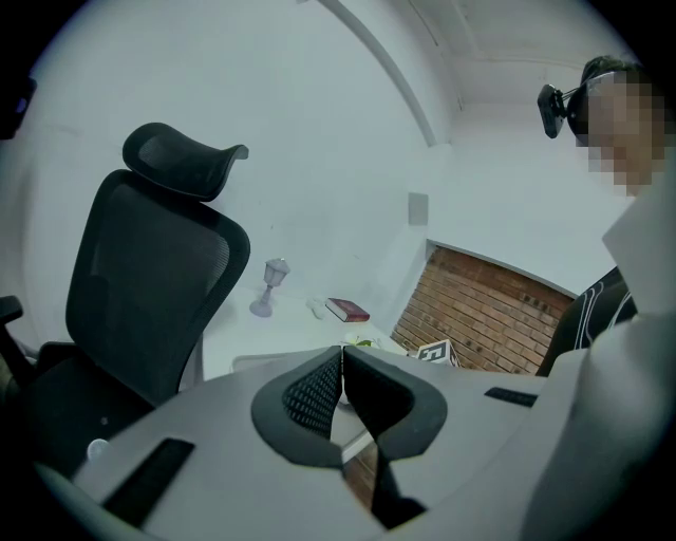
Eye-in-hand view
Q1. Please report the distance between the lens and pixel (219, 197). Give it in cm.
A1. About 40.4 cm.

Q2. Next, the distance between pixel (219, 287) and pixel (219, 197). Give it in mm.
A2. About 339 mm.

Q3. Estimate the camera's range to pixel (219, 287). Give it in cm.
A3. About 25.1 cm.

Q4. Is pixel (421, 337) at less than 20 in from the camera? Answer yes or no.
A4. No.

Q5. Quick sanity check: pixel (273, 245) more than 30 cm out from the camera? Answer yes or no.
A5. Yes.

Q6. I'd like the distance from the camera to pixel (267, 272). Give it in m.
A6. About 0.431 m.

